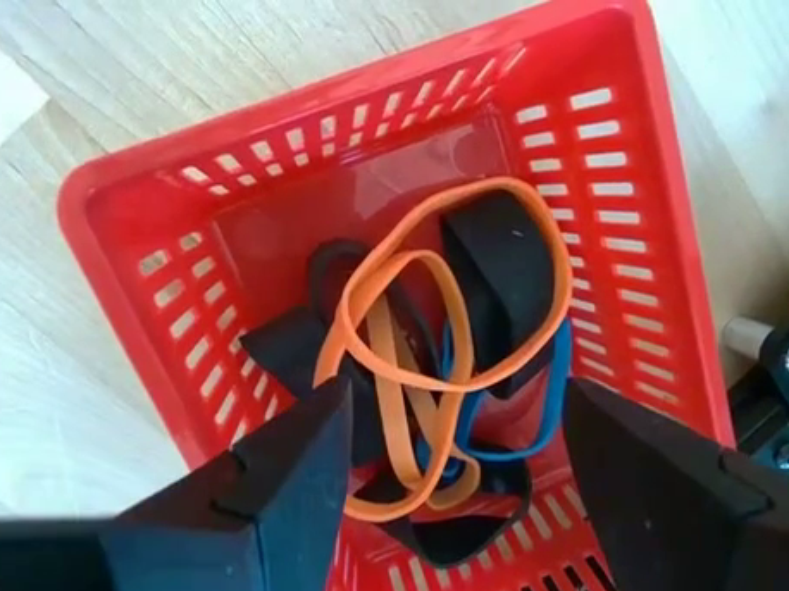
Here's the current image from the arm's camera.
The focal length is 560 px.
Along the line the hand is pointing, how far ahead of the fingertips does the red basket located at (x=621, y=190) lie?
3.4 cm
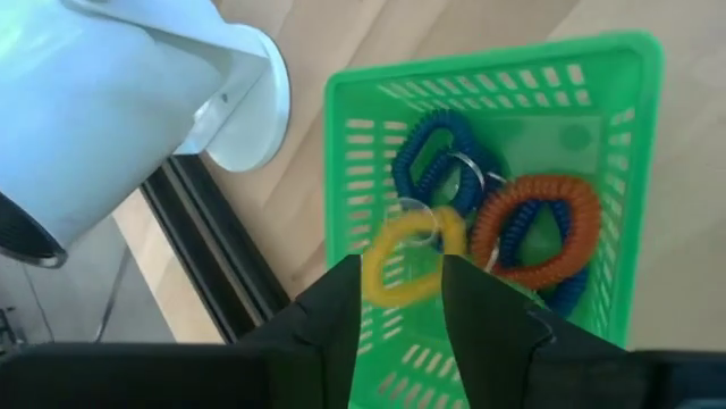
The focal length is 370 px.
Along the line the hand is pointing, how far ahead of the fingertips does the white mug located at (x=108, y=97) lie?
6.9 cm
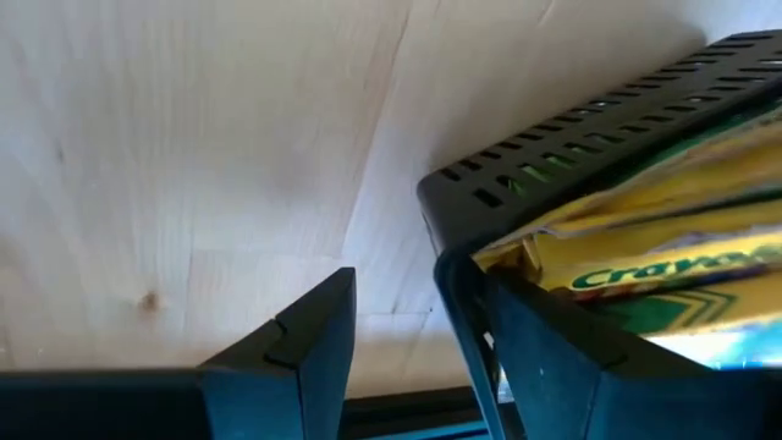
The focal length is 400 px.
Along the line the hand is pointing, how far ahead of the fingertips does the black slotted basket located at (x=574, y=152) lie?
0.7 cm
